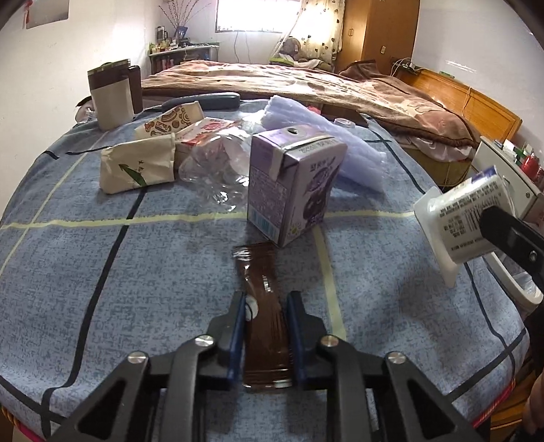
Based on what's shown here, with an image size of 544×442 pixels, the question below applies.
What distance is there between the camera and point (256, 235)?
161mm

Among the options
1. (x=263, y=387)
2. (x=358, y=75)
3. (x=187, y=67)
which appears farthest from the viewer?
(x=358, y=75)

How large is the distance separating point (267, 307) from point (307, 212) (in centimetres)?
6.9

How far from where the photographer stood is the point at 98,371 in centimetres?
7.4

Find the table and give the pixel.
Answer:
(86,281)

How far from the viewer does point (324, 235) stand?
0.548 feet

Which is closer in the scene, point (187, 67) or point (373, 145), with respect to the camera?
point (373, 145)

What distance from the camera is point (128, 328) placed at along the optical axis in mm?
98

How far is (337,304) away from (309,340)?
54mm

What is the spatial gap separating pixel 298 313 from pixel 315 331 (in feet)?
0.048

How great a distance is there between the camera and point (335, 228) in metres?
0.174

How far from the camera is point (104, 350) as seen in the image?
0.085m

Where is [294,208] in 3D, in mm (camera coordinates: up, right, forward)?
(8, 13, 132)

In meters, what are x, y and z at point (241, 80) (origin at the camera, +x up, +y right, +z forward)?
(0.666, -0.135, 0.908)

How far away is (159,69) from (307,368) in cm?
286.8

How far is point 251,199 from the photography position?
0.150 metres

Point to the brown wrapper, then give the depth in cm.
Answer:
(265, 317), 10.4 cm

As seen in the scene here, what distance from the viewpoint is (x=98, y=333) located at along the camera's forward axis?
0.091 metres

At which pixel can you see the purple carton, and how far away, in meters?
(294, 186), 0.120 meters

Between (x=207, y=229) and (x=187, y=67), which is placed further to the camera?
(x=187, y=67)
